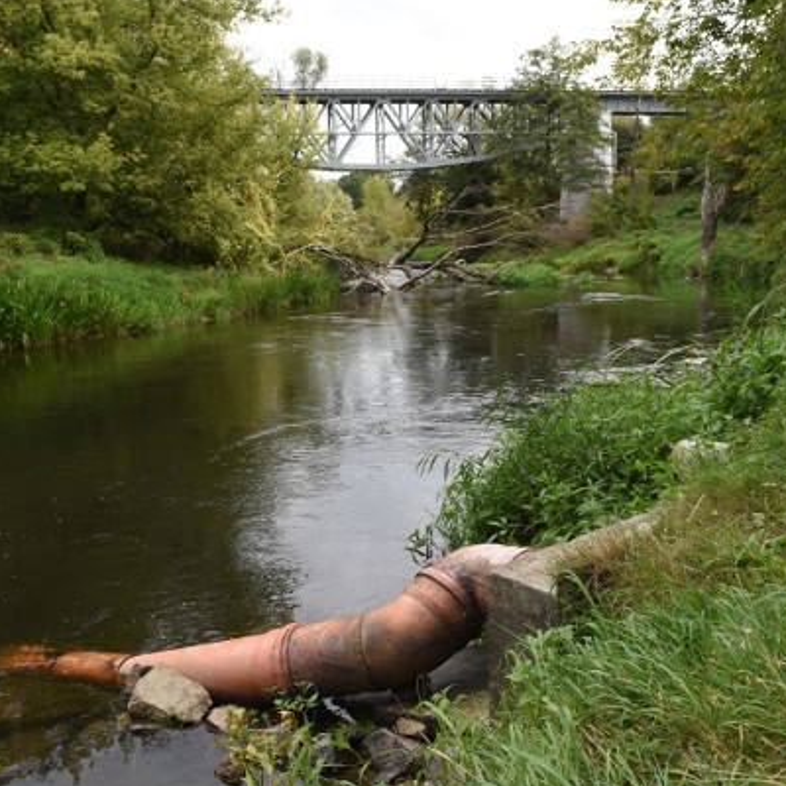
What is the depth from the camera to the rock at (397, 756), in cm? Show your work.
Opposite edges: (363, 750), (425, 750)
Real size across the line of sight ≈ 24.2 cm
Size in pixels = 425 - 363 = 62 px
Focal length ≈ 890 px
Depth = focal length * real size / size in pixels = 890 * 24.2 / 62 = 347.4 cm
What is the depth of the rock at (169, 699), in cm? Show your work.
Opposite edges: (130, 689), (212, 703)
Real size across the line of sight ≈ 37.1 cm
Size in pixels = sqrt((212 - 130)^2 + (703 - 689)^2) = 83 px
Depth = focal length * real size / size in pixels = 890 * 37.1 / 83 = 397.8 cm
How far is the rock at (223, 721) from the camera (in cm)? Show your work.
Opposite edges: (205, 719), (244, 719)
Real size across the line of sight ≈ 16.9 cm
Size in pixels = 244 - 205 = 39 px
Depth = focal length * real size / size in pixels = 890 * 16.9 / 39 = 385.7 cm
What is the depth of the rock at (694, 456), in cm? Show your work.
Opposite edges: (671, 463), (728, 443)
Real size across the line of sight ≈ 30.2 cm
Size in pixels = sqrt((728 - 671)^2 + (463 - 443)^2) = 60 px
Depth = focal length * real size / size in pixels = 890 * 30.2 / 60 = 448.0 cm
